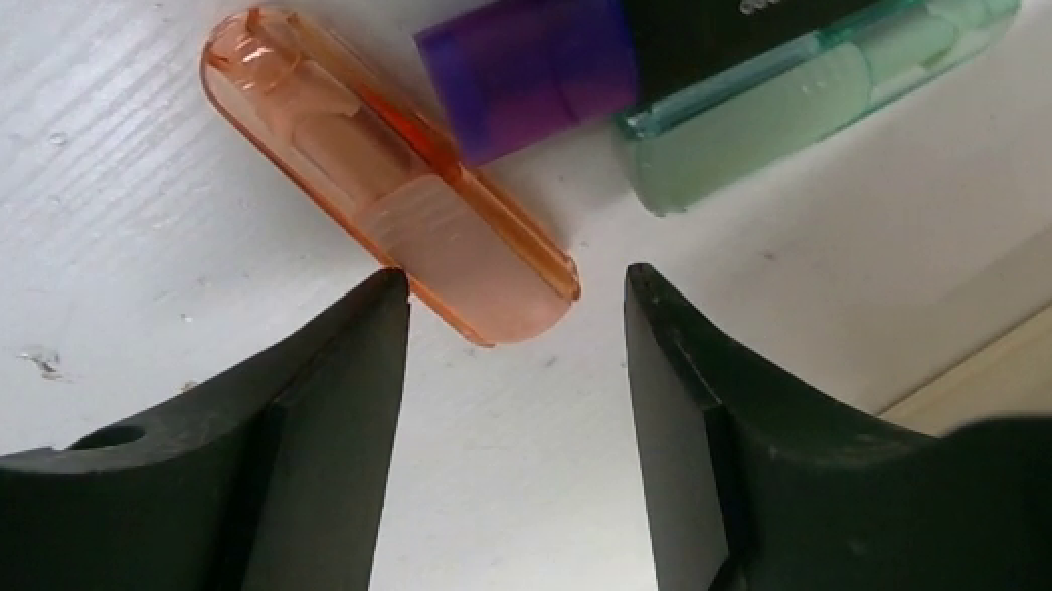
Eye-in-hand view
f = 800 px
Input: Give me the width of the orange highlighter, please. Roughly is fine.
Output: 2 cm.
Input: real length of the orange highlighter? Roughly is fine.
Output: 8 cm.
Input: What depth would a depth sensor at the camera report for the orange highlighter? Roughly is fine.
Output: 12 cm.
